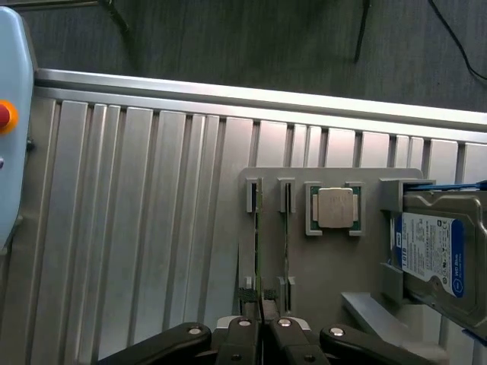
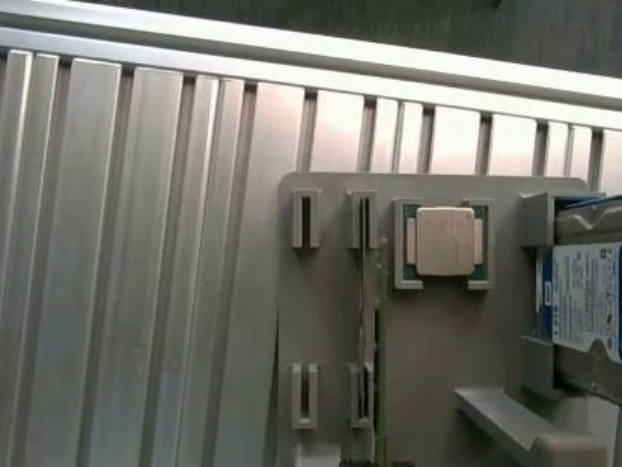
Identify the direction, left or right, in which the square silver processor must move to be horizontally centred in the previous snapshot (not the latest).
left
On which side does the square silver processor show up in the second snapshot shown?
right
